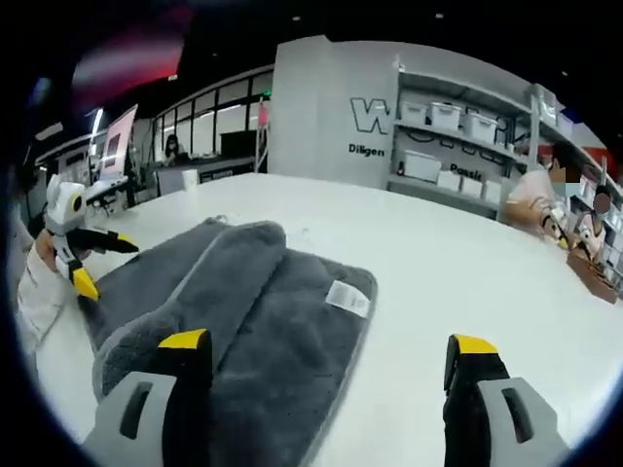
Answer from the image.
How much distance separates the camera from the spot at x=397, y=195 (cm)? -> 84.1
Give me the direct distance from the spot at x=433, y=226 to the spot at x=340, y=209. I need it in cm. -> 27.1
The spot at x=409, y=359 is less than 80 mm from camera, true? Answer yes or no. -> No.
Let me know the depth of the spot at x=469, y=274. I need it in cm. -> 30.6
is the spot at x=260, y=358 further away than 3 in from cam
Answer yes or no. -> Yes.
